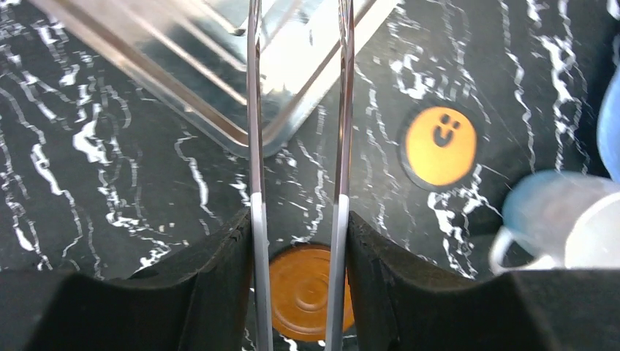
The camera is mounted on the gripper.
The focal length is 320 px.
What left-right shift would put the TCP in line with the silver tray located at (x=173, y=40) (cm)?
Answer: left: 11.4 centimetres
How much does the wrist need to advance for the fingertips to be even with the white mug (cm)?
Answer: 5.6 centimetres
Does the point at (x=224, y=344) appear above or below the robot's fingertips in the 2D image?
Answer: below
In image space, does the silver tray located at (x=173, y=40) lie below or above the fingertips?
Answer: above
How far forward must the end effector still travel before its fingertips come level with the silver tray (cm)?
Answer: 19.1 centimetres
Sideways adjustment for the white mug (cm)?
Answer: right: 20.5 centimetres
